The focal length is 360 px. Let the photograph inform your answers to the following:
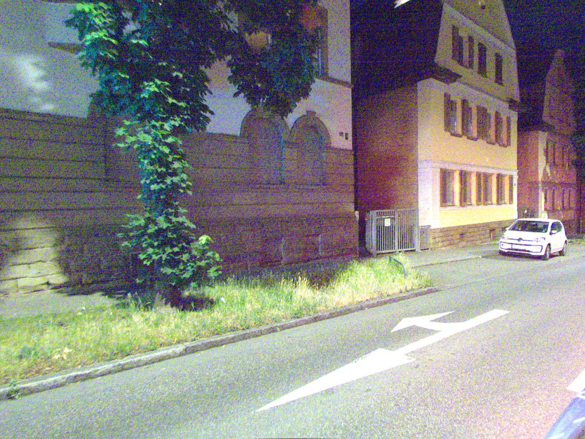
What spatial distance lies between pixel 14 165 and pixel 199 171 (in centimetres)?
326

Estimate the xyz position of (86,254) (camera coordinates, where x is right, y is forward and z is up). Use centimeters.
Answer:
(-378, 670, -62)

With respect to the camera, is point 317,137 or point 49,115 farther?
point 317,137

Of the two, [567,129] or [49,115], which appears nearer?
[49,115]

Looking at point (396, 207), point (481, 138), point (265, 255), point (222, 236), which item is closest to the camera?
point (222, 236)

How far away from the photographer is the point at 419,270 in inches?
384

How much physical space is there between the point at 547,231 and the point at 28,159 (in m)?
15.8

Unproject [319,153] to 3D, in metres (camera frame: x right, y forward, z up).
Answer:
(0.81, 10.70, 1.87)

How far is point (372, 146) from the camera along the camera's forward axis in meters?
16.7

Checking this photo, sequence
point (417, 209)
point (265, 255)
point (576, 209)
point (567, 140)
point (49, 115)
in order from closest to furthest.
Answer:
point (49, 115), point (265, 255), point (417, 209), point (567, 140), point (576, 209)

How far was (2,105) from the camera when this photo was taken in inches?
235

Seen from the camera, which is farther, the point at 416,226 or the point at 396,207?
the point at 396,207

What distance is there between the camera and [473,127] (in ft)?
55.8

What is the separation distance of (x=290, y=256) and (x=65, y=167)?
5520 mm

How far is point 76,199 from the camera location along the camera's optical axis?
6626 mm

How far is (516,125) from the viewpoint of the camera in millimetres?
19943

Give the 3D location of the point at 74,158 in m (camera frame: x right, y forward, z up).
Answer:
(-3.93, 6.59, 1.06)

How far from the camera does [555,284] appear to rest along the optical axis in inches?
319

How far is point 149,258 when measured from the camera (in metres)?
4.82

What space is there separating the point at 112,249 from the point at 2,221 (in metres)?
1.72

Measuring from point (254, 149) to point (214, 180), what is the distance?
1.48 metres

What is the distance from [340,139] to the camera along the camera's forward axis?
1106cm

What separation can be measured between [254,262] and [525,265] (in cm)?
849
